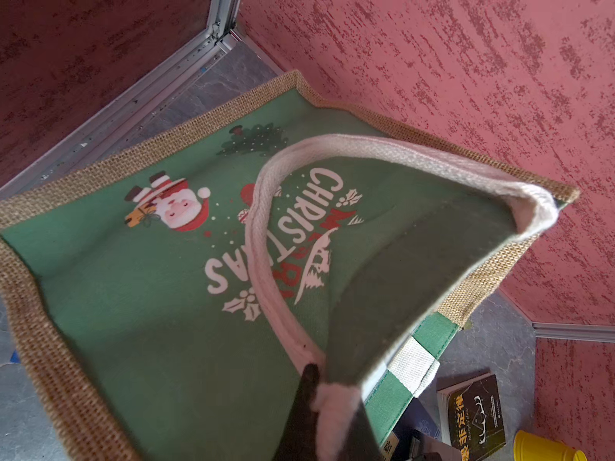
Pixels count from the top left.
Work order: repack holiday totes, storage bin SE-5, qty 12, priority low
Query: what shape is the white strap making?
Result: a curved loop
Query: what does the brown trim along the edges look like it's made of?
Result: It looks like woven burlap or jute.
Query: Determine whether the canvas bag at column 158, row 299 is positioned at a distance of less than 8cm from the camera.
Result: no
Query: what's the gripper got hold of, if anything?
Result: white strap handle of a bag
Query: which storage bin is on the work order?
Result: SE-5
